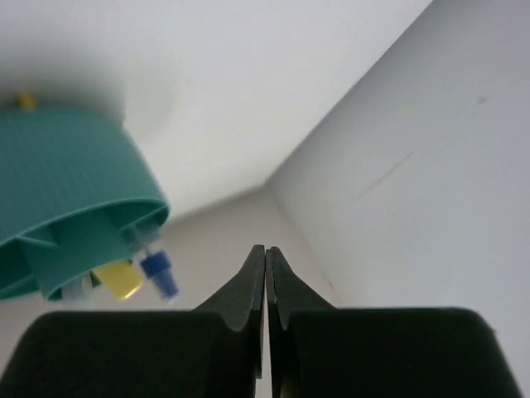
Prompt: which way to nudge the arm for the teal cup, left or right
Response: Left

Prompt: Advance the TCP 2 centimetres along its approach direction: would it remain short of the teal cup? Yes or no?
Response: Yes

